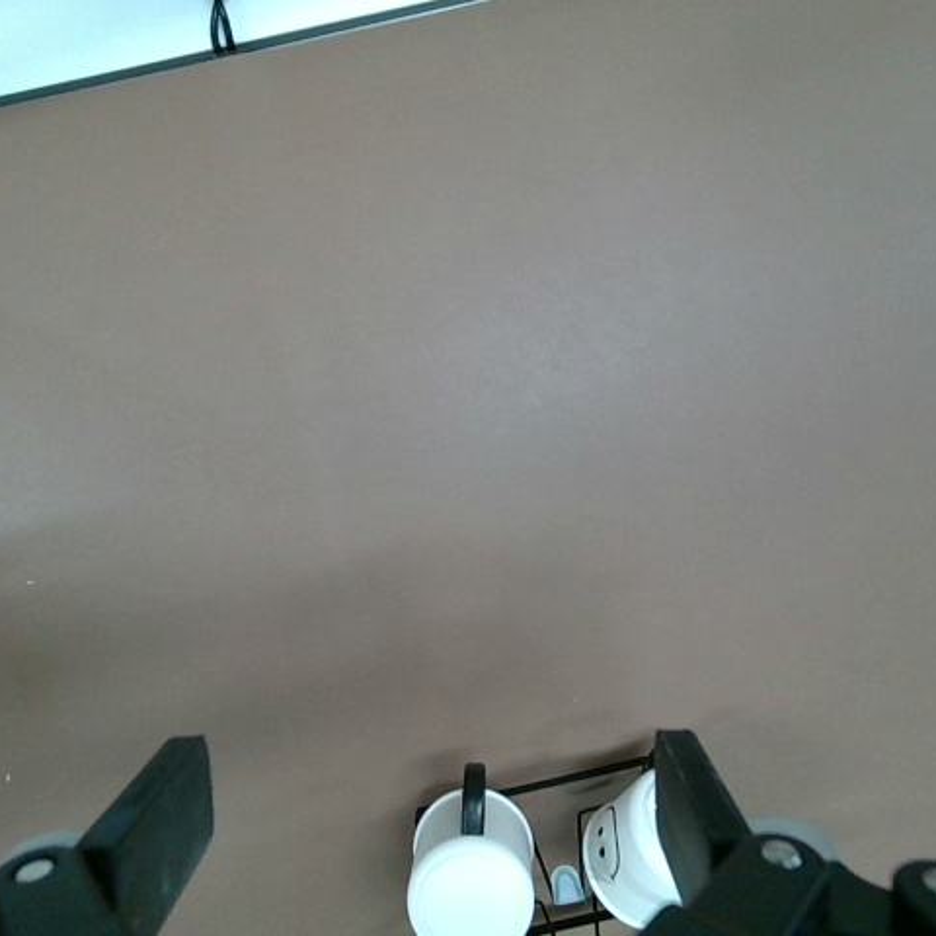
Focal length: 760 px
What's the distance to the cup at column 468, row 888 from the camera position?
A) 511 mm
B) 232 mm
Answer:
A
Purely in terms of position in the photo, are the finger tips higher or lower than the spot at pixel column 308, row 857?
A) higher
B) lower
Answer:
A
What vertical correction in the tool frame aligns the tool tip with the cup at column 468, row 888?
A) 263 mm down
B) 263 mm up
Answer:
A
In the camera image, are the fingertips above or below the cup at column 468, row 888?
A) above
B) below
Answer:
A
